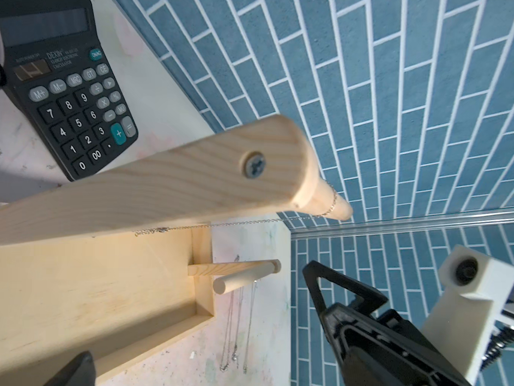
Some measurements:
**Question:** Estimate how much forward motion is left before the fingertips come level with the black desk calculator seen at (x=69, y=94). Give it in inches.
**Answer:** It's 8.3 in.

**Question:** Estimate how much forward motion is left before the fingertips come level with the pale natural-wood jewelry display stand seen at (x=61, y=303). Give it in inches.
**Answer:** It's 4.6 in.

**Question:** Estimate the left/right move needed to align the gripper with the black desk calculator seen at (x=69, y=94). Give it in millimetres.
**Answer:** 148 mm to the left or so.

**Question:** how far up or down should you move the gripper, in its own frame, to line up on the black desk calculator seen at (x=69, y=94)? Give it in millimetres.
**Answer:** You'd move 68 mm up.

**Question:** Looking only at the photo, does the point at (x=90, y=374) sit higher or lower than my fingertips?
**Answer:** In the photo, the point at (x=90, y=374) appears lower than the fingertips.

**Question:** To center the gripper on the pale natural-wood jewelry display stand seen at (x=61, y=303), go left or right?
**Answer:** Pretty sure it's left.

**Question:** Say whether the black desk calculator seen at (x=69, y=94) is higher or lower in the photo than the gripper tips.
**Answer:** In the photo, the black desk calculator seen at (x=69, y=94) appears higher than the gripper tips.

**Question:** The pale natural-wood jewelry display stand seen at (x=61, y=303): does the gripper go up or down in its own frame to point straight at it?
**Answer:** You'd move down.

